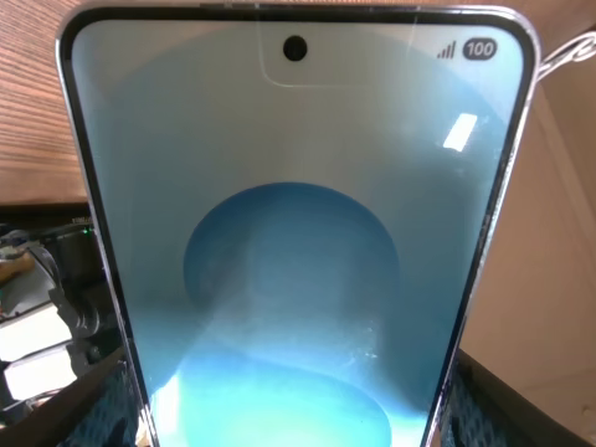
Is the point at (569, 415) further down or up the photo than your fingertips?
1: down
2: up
1: down
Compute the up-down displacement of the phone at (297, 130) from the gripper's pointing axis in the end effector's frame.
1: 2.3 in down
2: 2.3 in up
2: 2.3 in up
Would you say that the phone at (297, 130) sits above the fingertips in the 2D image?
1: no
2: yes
2: yes
